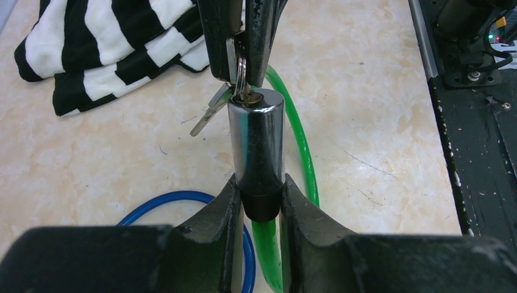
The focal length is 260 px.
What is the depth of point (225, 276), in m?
0.075
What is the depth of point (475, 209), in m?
0.296
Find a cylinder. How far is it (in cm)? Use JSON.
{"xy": [255, 114], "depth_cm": 8.9}
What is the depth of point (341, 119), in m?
0.352
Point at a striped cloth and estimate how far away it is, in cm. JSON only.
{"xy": [105, 44], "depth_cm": 40.3}
